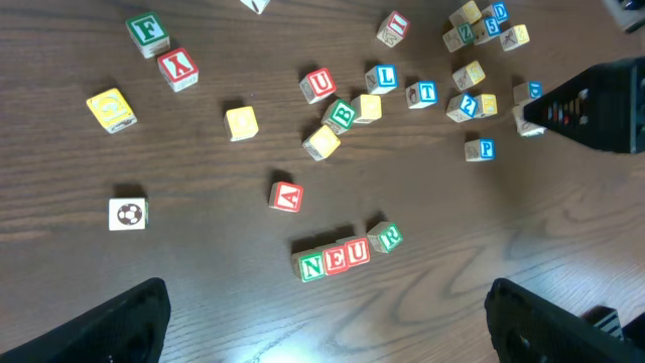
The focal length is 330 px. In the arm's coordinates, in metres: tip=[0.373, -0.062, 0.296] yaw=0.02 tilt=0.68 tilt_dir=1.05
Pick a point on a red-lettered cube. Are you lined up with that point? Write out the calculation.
Red-lettered cube: at (285, 200)
Spot straight below the gripper: (221, 239)
Gap right in the image: about 0.066 m
Gap up in the image: about 0.046 m
Image right, in the arm's axes = (cos(yaw), sin(yaw)) = (cos(0.02), sin(0.02)) = (1.000, 0.020)
Image up, in the arm's axes = (-sin(yaw), cos(yaw)) = (-0.020, 1.000)
Move = gap right * image right + gap up * image up = 0.066 * (1.000, 0.020) + 0.046 * (-0.020, 1.000) = (0.065, 0.047) m
Goal = tip + move = (0.373, -0.062) + (0.065, 0.047) = (0.438, -0.015) m
Distance to move = sqrt(0.065^2 + 0.047^2) = 0.080 m
Lined up (within 0.02 m)? 0.080 >= 0.02, so no
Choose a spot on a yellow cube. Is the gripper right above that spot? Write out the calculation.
Yellow cube: at (240, 122)
Spot straight below the gripper: (221, 239)
Gap right in the image: about 0.012 m
Gap up in the image: about 0.129 m
Image right, in the arm's axes = (cos(yaw), sin(yaw)) = (cos(0.02), sin(0.02)) = (1.000, 0.020)
Image up, in the arm's axes = (-sin(yaw), cos(yaw)) = (-0.020, 1.000)
Move = gap right * image right + gap up * image up = 0.012 * (1.000, 0.020) + 0.129 * (-0.020, 1.000) = (0.009, 0.129) m
Goal = tip + move = (0.373, -0.062) + (0.009, 0.129) = (0.382, 0.067) m
Distance to move = sqrt(0.009^2 + 0.129^2) = 0.129 m
Lined up (within 0.02 m)? 0.129 >= 0.02, so no
